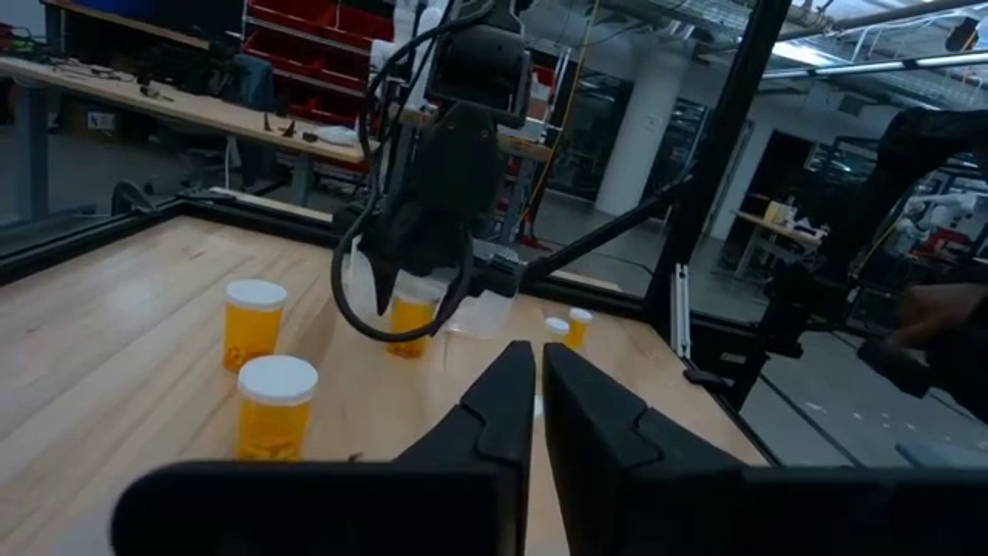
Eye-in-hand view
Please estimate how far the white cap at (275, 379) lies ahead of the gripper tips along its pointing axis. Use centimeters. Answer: Close to 15.8 centimeters.
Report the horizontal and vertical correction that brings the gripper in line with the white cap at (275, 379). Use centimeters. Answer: The offset is 14.1 centimeters to the left and 9.6 centimeters down.
